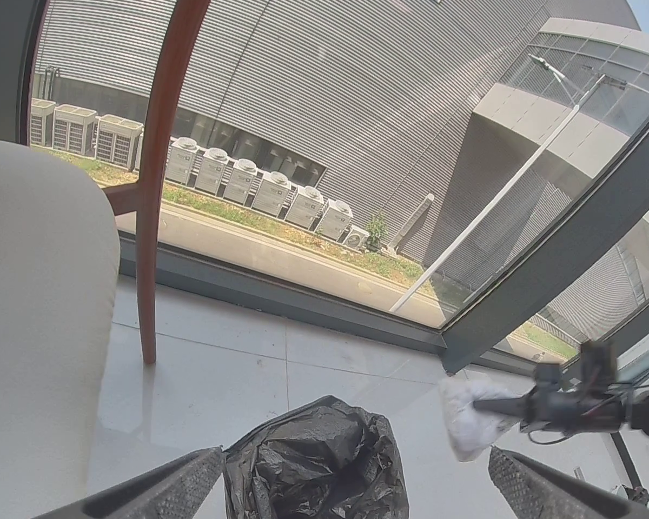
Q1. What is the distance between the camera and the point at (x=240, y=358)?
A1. The depth is 618 mm.

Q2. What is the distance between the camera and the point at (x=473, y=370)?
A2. The depth is 1076 mm.

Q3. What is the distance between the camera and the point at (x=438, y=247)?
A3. The depth is 800 mm.

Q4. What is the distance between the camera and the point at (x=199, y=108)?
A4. The depth is 530 mm.

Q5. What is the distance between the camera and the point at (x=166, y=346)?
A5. The depth is 548 mm.

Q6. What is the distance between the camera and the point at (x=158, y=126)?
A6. The depth is 242 mm.

